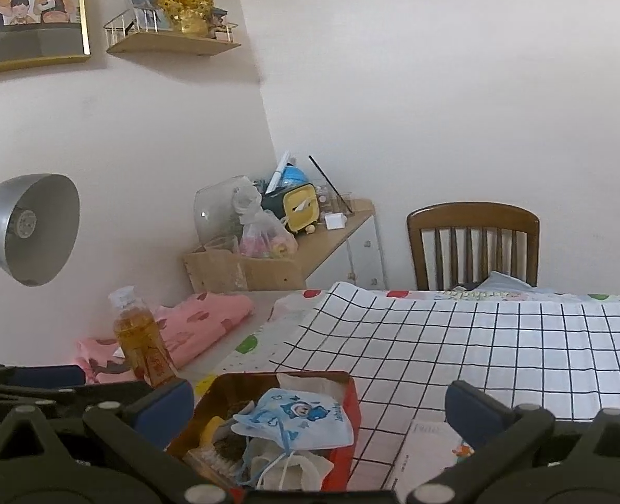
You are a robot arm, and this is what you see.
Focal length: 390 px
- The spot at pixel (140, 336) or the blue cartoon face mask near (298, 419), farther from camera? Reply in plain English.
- Between the spot at pixel (140, 336) and the blue cartoon face mask near (298, 419), the greater distance from the camera belongs to the spot at pixel (140, 336).
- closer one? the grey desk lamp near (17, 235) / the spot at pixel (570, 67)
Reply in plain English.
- Comparing how far the grey desk lamp near (17, 235) and the spot at pixel (570, 67) are from the camera, the nearer is the grey desk lamp near (17, 235).
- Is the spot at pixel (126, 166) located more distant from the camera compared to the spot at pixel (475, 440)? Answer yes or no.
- Yes
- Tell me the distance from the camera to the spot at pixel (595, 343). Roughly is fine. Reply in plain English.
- The camera's distance to the spot at pixel (595, 343) comes out to 44 cm.
